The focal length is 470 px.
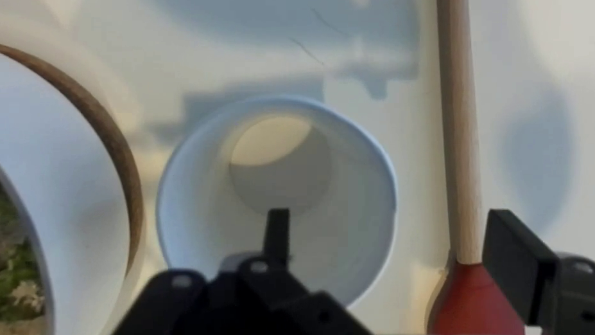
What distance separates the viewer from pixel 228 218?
0.269 m

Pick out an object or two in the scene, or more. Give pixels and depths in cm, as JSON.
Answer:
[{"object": "cup", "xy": [348, 173], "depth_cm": 27.0}]

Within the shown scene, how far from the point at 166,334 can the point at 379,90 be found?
210 millimetres

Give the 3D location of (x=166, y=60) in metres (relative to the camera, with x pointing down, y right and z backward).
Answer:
(-0.060, -0.074, -0.268)

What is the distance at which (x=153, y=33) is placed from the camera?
0.265 meters

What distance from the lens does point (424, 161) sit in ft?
0.929

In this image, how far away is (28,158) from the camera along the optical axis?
0.171 m

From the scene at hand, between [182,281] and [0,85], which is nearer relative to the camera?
[182,281]

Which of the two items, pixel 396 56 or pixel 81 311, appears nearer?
pixel 81 311

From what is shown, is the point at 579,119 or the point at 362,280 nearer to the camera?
the point at 362,280

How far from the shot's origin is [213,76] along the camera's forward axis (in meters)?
0.270

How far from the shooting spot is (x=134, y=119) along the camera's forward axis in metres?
0.273

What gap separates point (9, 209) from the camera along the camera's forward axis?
0.235 metres

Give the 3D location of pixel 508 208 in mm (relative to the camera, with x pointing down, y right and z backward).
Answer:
(25, 130, -289)

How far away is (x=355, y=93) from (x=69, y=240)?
16.9 cm

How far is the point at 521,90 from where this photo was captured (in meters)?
0.277

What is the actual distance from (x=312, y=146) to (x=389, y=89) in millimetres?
56

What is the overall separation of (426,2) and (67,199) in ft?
0.687
